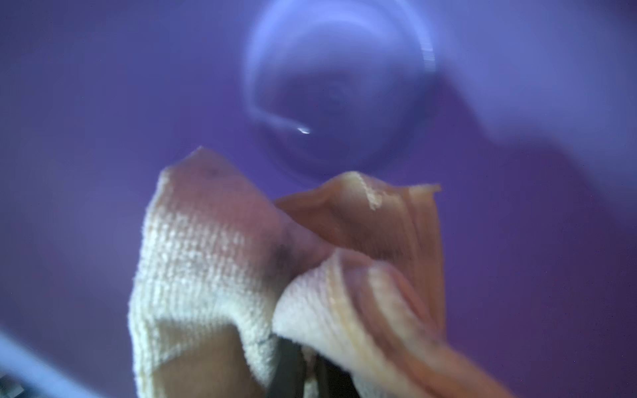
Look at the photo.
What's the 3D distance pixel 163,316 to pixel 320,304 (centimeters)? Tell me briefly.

The 3D distance between pixel 163,316 and pixel 320,304 comes to 5.7 cm.

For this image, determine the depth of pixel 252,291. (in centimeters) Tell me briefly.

The estimated depth of pixel 252,291 from the camera is 8.4 cm.

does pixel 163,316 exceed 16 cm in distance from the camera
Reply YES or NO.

NO

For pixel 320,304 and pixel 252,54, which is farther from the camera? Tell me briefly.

Checking pixel 320,304 against pixel 252,54, the farther from the camera turns out to be pixel 252,54.

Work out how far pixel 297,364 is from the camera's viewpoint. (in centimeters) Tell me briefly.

Along the camera's viewing axis, pixel 297,364 is 6.6 cm out.

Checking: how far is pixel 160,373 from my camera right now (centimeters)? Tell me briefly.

The camera sees pixel 160,373 at a depth of 7.7 cm.

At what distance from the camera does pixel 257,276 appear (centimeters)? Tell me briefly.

Looking through the camera, pixel 257,276 is about 8.4 cm away.

